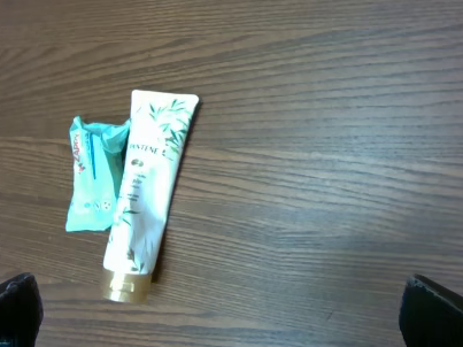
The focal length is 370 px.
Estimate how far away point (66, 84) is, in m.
0.464
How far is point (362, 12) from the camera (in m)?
0.353
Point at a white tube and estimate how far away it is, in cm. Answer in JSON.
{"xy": [161, 115], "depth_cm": 38.2}
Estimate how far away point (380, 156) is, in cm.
33.2
